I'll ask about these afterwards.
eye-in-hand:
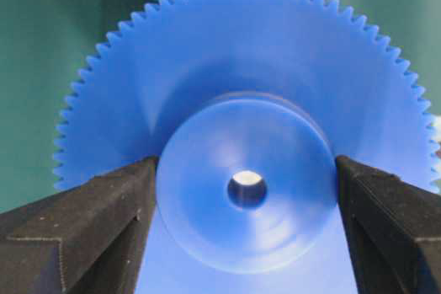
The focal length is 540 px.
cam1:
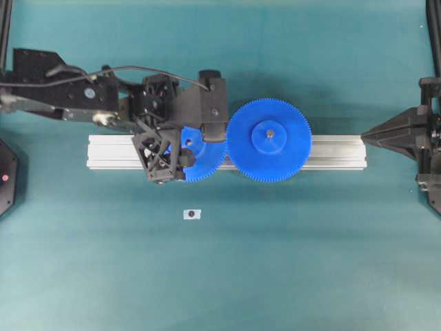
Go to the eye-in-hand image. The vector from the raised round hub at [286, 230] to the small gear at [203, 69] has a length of 5.6cm.
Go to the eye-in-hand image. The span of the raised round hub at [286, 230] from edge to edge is 5.3cm.
